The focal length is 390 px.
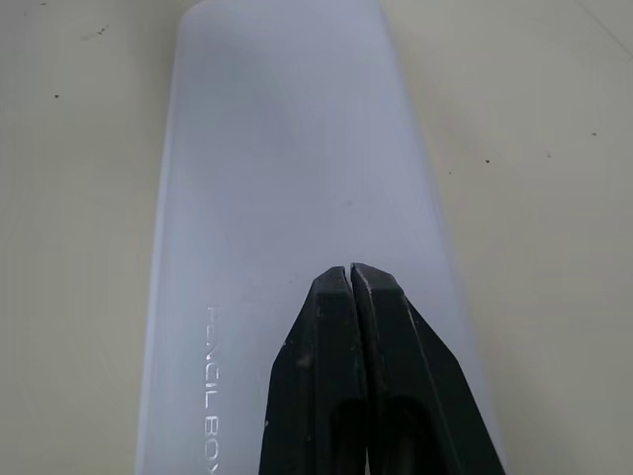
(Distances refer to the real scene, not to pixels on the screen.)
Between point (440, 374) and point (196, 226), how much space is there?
7.5 cm

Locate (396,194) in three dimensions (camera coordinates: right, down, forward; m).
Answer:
(0.025, -0.013, 0.114)

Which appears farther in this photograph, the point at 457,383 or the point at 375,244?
the point at 375,244

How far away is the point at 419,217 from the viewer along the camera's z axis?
0.361 ft

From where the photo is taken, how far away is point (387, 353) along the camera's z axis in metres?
0.063

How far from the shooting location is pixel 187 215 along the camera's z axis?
0.111 meters

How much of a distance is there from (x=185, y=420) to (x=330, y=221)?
6.1cm

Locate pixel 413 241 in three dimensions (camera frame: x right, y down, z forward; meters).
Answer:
(0.028, 0.001, 0.106)

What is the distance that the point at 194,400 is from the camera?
3.50 inches

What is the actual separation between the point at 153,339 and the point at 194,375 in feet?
0.065

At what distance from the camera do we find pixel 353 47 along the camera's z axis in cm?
14.0

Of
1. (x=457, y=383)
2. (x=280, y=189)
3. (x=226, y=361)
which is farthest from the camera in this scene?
(x=280, y=189)

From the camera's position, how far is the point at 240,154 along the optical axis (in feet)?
0.393

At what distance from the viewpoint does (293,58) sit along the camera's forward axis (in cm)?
13.7

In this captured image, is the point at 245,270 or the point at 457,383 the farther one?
the point at 245,270

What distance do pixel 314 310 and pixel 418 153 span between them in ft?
0.256

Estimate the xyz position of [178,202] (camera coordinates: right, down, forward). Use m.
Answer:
(-0.039, -0.011, 0.113)

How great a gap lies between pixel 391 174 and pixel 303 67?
5.2 cm

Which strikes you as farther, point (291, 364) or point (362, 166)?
point (362, 166)

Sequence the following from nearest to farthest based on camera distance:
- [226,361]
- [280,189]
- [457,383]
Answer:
[457,383] → [226,361] → [280,189]

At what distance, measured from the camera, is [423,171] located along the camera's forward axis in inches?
4.86

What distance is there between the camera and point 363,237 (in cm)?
10.7

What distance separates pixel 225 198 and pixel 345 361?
6.7 cm
